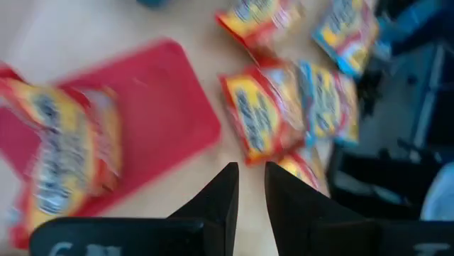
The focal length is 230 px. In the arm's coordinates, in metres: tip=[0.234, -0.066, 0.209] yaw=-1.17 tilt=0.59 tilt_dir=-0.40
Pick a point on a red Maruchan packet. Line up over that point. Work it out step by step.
Red Maruchan packet: pixel (260, 91)
Going straight down, the gripper lands at: (166, 152)
Gap right in the picture ~ 0.115 m
Gap up in the picture ~ 0.083 m
Picture right, in the arm's axes = (cos(yaw), sin(yaw)) = (cos(-1.17), sin(-1.17)) = (0.390, -0.921)
Picture up, in the arm's axes = (-sin(yaw), cos(yaw)) = (0.921, 0.390)
Move = gap right * picture right + gap up * picture up = 0.115 * (0.390, -0.921) + 0.083 * (0.921, 0.390) = (0.121, -0.074) m
Target = tip + move = (0.234, -0.066) + (0.121, -0.074) = (0.355, -0.140) m
Distance to move = sqrt(0.121**2 + (-0.074)**2) = 0.142 m
Lined up before the move (within 0.02 m)? 0.142 >= 0.02, so no
